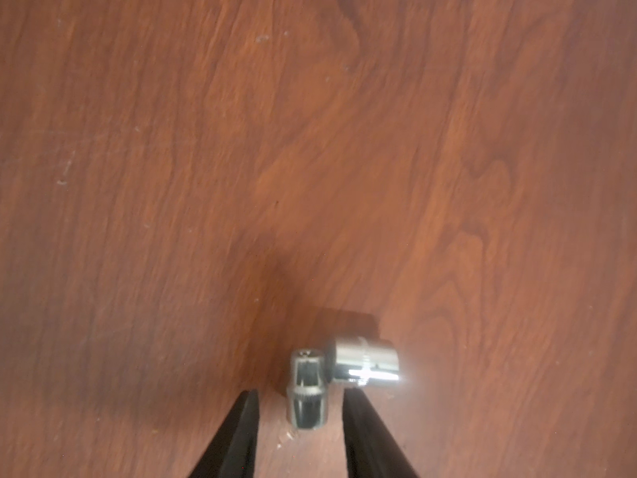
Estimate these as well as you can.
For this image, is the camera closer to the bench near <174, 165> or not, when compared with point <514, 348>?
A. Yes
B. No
A. Yes
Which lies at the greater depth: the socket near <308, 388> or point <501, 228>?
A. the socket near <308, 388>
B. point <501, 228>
B. point <501, 228>
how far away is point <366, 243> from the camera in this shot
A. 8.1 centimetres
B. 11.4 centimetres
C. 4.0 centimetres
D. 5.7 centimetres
B. 11.4 centimetres
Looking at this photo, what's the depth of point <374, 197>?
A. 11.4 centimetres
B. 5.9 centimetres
A. 11.4 centimetres
